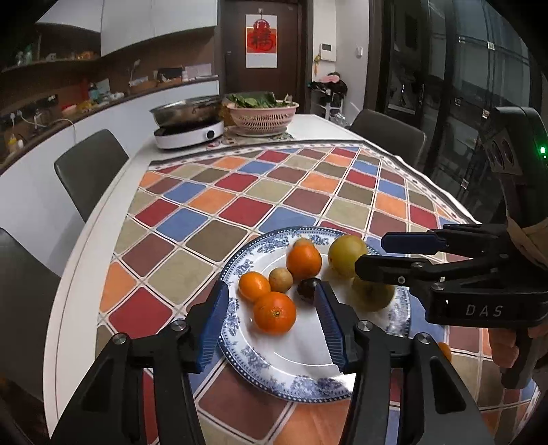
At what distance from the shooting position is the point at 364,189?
400mm

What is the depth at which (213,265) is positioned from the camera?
25.6 cm

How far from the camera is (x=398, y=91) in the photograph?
5.815 feet

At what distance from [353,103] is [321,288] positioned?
2133mm

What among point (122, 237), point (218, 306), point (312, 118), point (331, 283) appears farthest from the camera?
point (312, 118)

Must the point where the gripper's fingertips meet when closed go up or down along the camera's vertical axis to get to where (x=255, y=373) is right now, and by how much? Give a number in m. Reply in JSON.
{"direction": "down", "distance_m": 0.086}

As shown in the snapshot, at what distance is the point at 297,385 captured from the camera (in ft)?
0.47

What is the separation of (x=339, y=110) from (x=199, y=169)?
192.6cm

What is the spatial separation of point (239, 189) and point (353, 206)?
21.1 cm

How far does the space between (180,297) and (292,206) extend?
0.736 feet

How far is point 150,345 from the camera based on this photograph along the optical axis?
6.8cm

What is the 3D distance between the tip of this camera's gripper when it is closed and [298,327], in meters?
0.09

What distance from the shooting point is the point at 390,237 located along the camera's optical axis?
16.3 centimetres

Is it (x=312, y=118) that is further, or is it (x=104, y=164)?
(x=312, y=118)

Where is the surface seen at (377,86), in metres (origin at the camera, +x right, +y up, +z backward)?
(0.927, 1.286, -1.347)

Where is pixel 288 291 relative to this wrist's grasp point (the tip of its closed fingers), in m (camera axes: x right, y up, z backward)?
(0.019, -0.029, -0.095)

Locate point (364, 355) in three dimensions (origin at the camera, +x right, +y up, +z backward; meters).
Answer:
(0.035, -0.046, -0.063)

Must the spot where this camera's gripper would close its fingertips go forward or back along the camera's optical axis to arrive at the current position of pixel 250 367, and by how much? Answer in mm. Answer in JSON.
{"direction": "forward", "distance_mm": 24}

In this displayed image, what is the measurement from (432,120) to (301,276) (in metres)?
1.60

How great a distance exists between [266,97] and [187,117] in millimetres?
336

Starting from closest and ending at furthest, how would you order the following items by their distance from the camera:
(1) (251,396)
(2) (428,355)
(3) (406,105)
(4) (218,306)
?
(2) (428,355), (4) (218,306), (1) (251,396), (3) (406,105)

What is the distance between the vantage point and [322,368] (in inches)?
6.24

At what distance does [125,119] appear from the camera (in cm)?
126.1

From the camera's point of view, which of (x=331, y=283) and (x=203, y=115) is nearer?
(x=331, y=283)

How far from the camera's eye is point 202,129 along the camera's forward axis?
0.56 metres

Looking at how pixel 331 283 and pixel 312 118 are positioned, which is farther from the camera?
pixel 312 118

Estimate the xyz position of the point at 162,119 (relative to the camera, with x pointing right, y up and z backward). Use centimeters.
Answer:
(-34.5, 35.9, -53.4)
